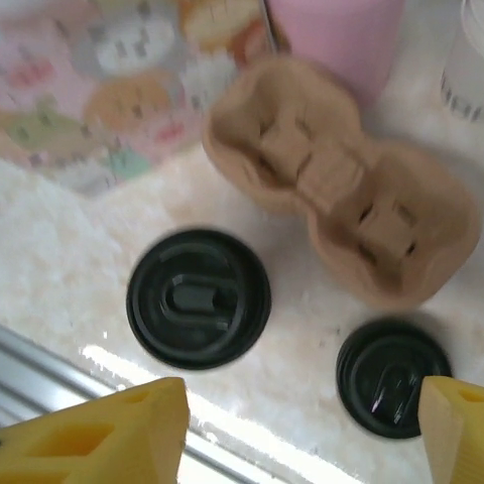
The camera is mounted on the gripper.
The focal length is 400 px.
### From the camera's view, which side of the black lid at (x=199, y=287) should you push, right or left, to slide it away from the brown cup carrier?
Right.

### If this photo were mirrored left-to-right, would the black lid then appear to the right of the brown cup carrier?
Yes.

